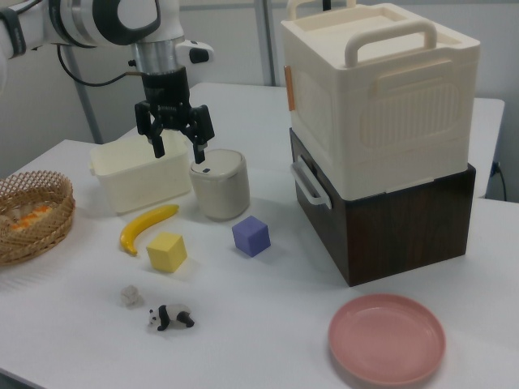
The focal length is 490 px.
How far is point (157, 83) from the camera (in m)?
0.802
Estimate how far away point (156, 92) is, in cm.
81.0
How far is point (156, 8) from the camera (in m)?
0.723
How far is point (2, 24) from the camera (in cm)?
66.2
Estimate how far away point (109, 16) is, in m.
0.672
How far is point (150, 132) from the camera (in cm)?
89.2
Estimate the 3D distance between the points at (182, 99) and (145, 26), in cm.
14.6
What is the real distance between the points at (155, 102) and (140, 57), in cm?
7.5
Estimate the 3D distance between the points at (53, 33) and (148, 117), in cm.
21.9
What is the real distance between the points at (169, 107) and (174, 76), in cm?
6.2
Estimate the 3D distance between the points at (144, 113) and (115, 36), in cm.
20.5
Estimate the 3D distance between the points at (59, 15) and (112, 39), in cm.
8.9
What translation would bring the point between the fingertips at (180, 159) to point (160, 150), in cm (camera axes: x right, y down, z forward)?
-4.0, -1.8, 1.3
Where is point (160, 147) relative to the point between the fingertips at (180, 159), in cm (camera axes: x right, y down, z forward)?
-3.9, -2.4, 1.4
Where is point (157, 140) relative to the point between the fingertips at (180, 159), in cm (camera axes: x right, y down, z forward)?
-4.2, -3.5, 0.4
